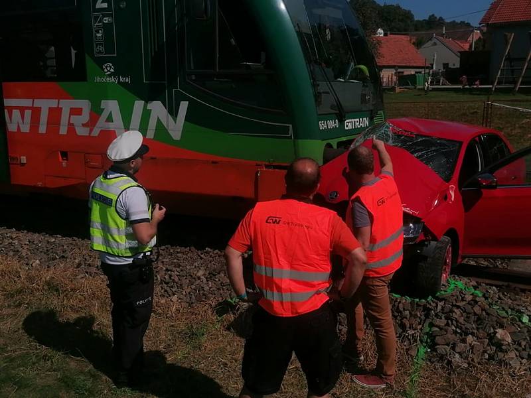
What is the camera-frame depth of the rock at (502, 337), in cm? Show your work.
Edge pixels: (495, 336), (510, 336)
Physical size parallel to the image plane ≈ 11.7 cm
Apparent size = 510 - 495 = 15 px
Focal length ≈ 560 px
Distance = focal length * physical size / apparent size = 560 * 11.7 / 15 = 436.8 cm
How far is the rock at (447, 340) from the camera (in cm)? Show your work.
Edge pixels: (434, 339), (456, 339)
Physical size parallel to the image plane ≈ 16.9 cm
Apparent size = 456 - 434 = 22 px
Distance = focal length * physical size / apparent size = 560 * 16.9 / 22 = 430.2 cm
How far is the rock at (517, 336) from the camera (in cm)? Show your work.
Edge pixels: (510, 336), (527, 334)
Physical size parallel to the image plane ≈ 12.1 cm
Apparent size = sqrt((527 - 510)^2 + (336 - 334)^2) = 17 px
Distance = focal length * physical size / apparent size = 560 * 12.1 / 17 = 398.6 cm
